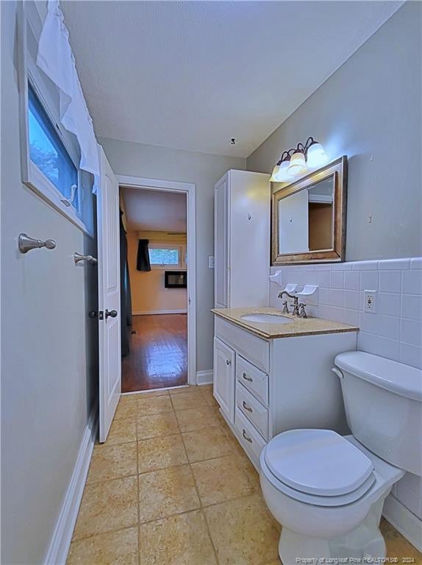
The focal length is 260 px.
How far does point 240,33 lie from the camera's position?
1350mm

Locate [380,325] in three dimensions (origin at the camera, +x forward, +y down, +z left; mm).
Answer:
(1308, 213, -840)

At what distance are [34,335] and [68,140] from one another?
1170 millimetres

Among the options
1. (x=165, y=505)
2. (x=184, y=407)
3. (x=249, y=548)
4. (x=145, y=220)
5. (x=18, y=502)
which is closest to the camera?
(x=18, y=502)

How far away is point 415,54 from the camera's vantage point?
1.17 m

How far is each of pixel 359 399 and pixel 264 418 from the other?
0.47m

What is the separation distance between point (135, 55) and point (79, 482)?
234 centimetres

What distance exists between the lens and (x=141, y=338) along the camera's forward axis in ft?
15.7

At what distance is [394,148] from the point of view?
4.15 ft

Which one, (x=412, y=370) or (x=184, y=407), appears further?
(x=184, y=407)

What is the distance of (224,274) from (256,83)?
1.41m

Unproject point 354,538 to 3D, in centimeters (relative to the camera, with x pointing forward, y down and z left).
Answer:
(101, 98, -55)

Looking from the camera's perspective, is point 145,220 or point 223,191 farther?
point 145,220

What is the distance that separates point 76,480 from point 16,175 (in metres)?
1.44

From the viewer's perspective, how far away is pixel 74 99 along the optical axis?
1121 mm

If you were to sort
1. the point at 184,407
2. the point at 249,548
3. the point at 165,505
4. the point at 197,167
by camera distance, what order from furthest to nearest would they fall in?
the point at 197,167 > the point at 184,407 > the point at 165,505 > the point at 249,548

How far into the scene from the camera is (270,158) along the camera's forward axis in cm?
237

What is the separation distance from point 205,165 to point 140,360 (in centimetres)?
254

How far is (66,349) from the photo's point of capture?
1.29m

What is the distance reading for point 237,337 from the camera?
1703 millimetres

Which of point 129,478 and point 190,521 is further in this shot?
point 129,478

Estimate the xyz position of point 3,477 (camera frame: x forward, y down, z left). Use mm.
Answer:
(641, 472, 504)

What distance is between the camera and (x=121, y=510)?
128 cm
